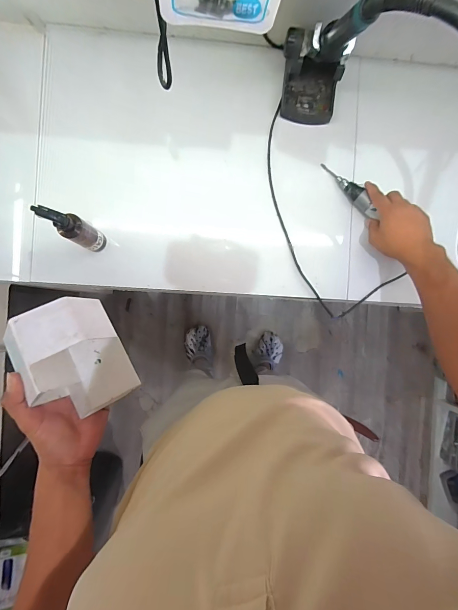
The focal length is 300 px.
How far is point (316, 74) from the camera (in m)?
0.483
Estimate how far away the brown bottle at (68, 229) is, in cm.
48.3
